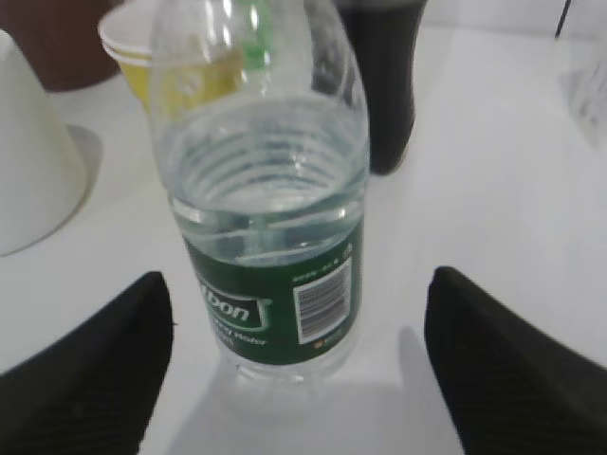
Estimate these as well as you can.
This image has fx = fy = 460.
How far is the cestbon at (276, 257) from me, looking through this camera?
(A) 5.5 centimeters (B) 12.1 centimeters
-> B
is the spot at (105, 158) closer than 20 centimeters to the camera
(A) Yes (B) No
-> B
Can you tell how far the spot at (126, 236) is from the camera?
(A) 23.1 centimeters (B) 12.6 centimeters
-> A
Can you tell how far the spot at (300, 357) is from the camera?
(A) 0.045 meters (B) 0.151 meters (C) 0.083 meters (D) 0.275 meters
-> B
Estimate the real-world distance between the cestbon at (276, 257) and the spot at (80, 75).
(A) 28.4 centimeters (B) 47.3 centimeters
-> A
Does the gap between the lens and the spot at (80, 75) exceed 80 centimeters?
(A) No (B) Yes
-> A
